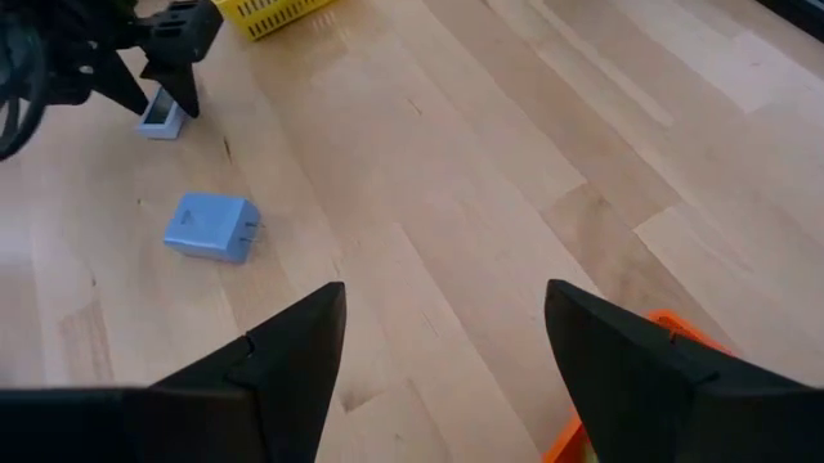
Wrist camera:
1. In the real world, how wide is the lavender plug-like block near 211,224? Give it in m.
0.062
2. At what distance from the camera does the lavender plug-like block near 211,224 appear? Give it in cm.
31.1
